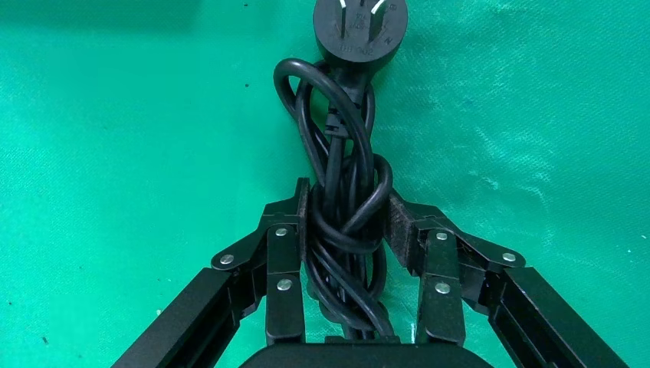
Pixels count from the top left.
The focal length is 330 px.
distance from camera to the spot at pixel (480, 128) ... 0.164m
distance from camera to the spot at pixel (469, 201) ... 0.173m
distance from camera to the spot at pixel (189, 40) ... 0.168m
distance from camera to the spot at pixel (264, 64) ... 0.165m
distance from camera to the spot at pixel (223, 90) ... 0.172m
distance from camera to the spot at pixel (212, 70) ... 0.170m
